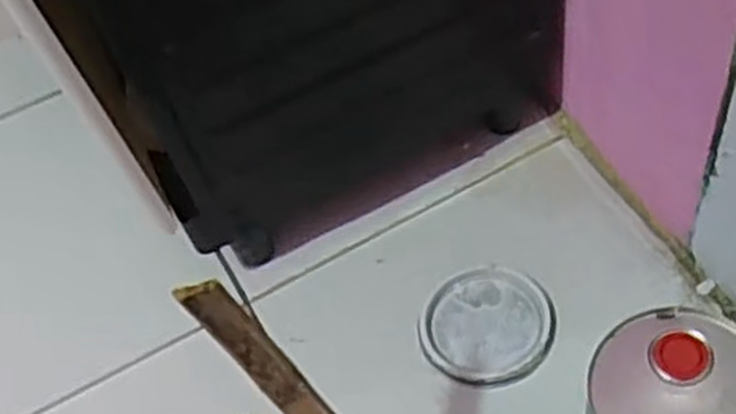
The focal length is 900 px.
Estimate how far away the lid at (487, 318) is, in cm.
65.8
